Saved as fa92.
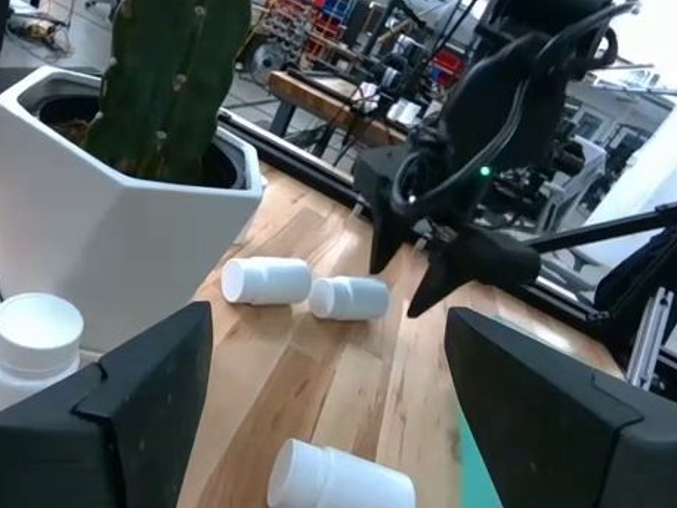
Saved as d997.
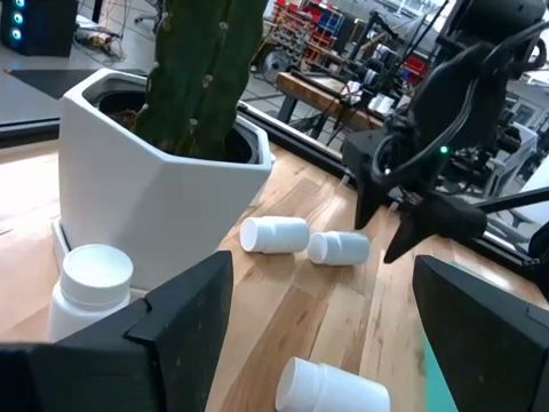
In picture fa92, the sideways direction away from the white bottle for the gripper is right.
